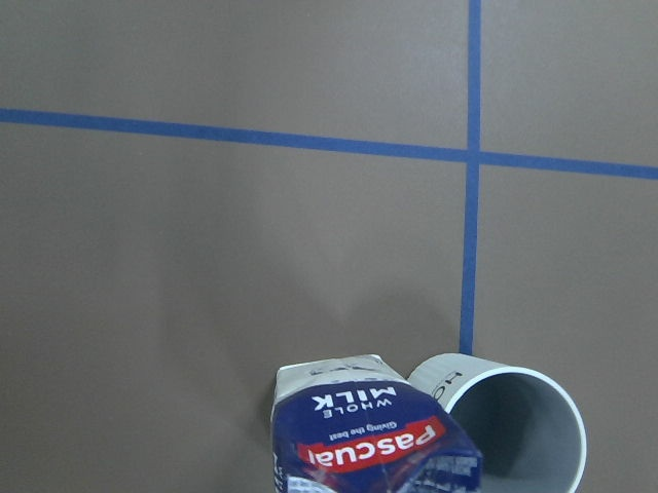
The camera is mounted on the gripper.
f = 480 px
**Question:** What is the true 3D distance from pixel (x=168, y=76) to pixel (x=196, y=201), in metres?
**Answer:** roughly 0.102 metres

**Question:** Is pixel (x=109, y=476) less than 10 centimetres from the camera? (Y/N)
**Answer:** N.

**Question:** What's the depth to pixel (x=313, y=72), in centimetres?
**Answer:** Maybe 38.1 centimetres.

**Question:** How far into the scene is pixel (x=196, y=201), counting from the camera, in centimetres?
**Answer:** Roughly 35.9 centimetres.

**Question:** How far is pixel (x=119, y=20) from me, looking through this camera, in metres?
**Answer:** Roughly 0.371 metres from the viewpoint.

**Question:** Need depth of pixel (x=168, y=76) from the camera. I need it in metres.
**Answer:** Looks like 0.369 metres.

